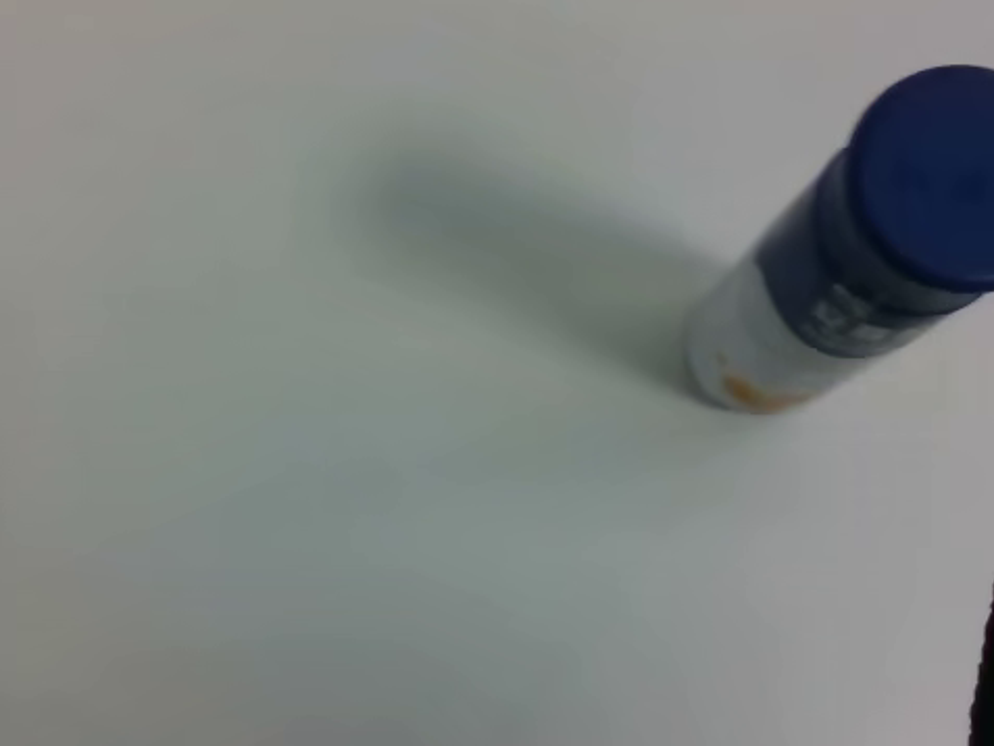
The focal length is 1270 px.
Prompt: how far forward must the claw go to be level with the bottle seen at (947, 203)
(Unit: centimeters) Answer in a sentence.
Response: Looking down the gripper's axis, the fingertips are behind the bottle seen at (947, 203) by 15.6 cm.

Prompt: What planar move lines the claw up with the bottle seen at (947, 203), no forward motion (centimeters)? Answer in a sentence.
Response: The in-plane displacement between the gripper axis and the bottle seen at (947, 203) amounts to 10.6 cm to the right and 0.2 cm up.

